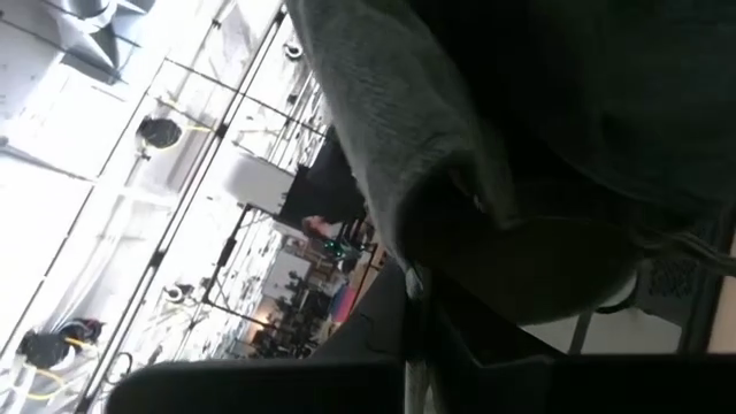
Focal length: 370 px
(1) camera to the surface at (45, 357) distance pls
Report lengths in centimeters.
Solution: 291.8 centimeters
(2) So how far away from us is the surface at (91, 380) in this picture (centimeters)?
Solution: 312.0 centimeters
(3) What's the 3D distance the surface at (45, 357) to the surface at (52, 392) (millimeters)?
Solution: 312 millimeters
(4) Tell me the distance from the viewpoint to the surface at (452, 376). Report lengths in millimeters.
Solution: 68 millimeters
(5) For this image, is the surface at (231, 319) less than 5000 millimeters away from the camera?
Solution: yep
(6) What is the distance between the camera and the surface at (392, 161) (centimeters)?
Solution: 8.9 centimeters
